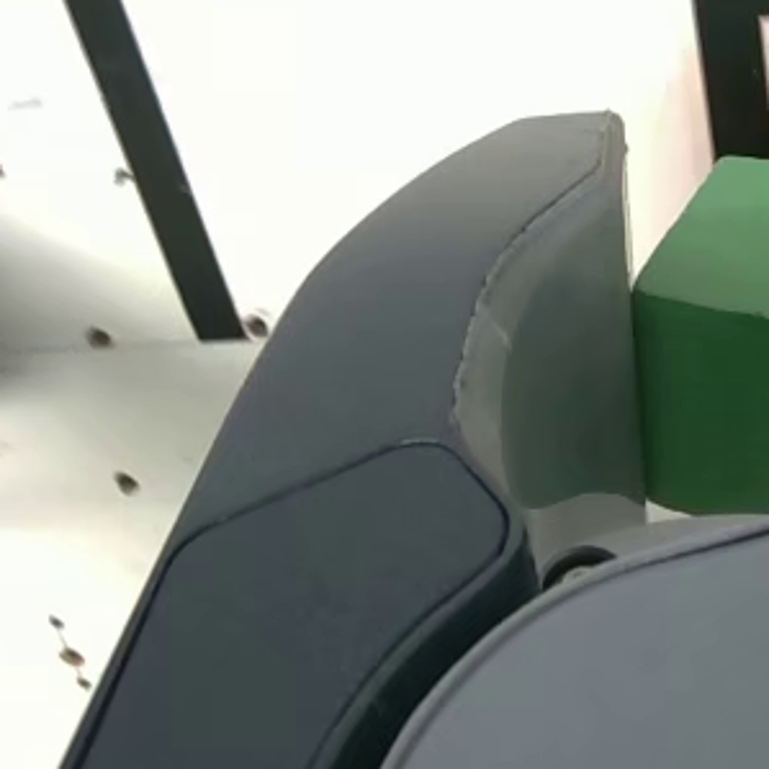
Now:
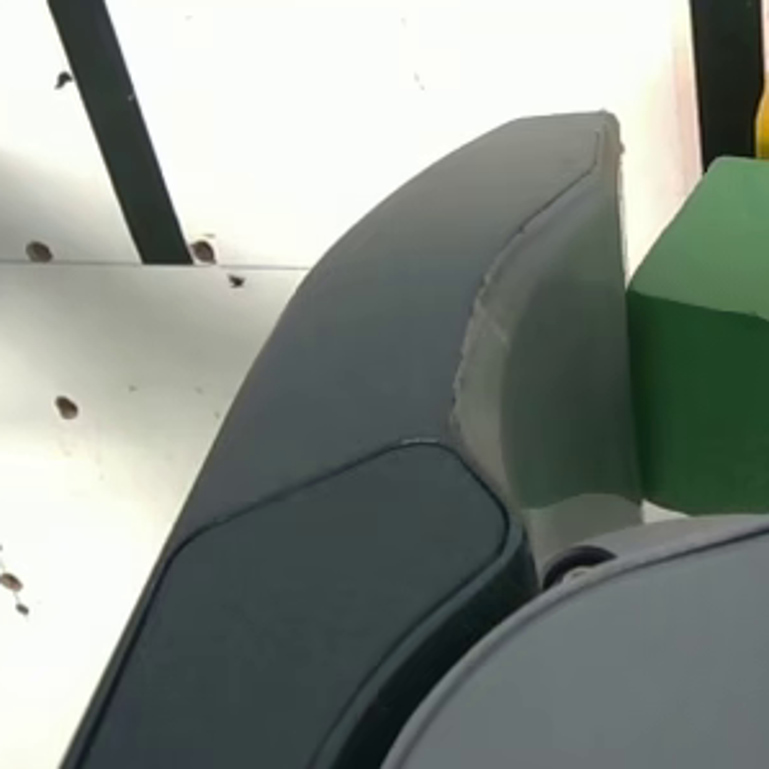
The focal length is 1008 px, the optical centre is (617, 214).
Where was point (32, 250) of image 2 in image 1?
[91, 337]
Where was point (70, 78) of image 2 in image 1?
[128, 175]
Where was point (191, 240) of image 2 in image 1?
[245, 317]
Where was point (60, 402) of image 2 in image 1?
[120, 479]
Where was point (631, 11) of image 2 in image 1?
[648, 84]
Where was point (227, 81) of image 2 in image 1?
[276, 169]
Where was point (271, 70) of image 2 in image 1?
[317, 157]
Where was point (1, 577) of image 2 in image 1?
[62, 653]
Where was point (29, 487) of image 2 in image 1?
[90, 563]
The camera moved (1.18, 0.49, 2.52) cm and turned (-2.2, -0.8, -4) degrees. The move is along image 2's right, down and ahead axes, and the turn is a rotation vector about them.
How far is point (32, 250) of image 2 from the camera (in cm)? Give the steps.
Match in image 1: (91, 337)
Lens distortion: small
Corrected for the turn = (91, 337) rotated by (2.2, 0.8, 4) degrees = (105, 261)
Shift in x = 105 − 32 = 73 px
Pixels from centre = 105 − 617 = -512 px
Depth = (focal length × move right − pixels from centre × move ahead) / shift = (1008 × 1.18 − (-512) × 2.52) / 73 = (1189.44 − (-1290.24)) / 73 = 2479.68 / 73 = 34.0 cm
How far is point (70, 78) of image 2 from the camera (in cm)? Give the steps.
Match in image 1: (128, 175)
Lens distortion: small
Corrected for the turn = (128, 175) rotated by (2.2, 0.8, 4) degrees = (149, 103)
Shift in x = 149 − 70 = 79 px
Pixels from centre = 149 − 617 = -468 px
Depth = (focal length × move right − pixels from centre × move ahead) / shift = (1008 × 1.18 − (-468) × 2.52) / 79 = (1189.44 − (-1179.36)) / 79 = 2368.8 / 79 = 30.0 cm
